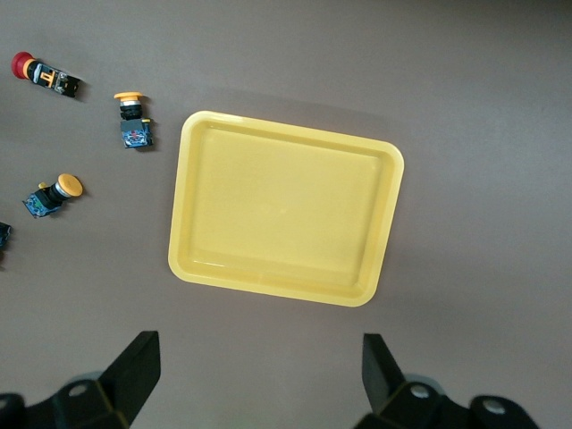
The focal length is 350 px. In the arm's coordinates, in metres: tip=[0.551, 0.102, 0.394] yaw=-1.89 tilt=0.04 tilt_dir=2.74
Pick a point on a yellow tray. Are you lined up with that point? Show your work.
Yellow tray: at (282, 209)
Going straight down, the gripper lands at: (279, 213)
Error right in the picture ~ 0.004 m
Error up in the picture ~ 0.007 m
Picture right, in the arm's axes = (cos(yaw), sin(yaw)) = (cos(-1.89), sin(-1.89)) = (-0.314, -0.949)
Picture up, in the arm's axes = (-sin(yaw), cos(yaw)) = (0.949, -0.314)
Move = error right * picture right + error up * picture up = 0.004 * (-0.314, -0.949) + 0.007 * (0.949, -0.314) = (0.005, -0.006) m
New position = tip + move = (0.551, 0.102) + (0.005, -0.006) = (0.556, 0.096) m
Length of the move = sqrt(0.005**2 + (-0.006)**2) = 0.008 m
Lined up (within 0.02 m)? 0.008 < 0.02, so yes
